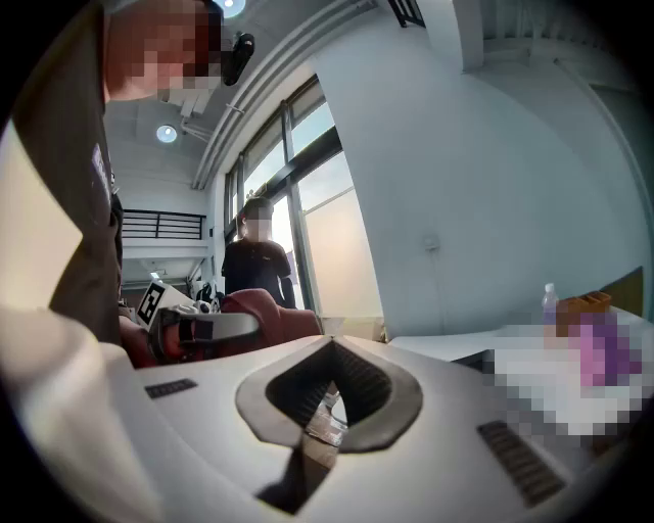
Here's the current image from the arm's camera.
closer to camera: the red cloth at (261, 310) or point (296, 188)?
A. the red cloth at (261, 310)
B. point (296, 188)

A

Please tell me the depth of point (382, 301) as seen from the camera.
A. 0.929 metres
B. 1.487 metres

A

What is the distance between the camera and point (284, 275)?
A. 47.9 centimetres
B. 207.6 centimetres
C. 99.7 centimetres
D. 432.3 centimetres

C

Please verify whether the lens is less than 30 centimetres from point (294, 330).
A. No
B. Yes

B

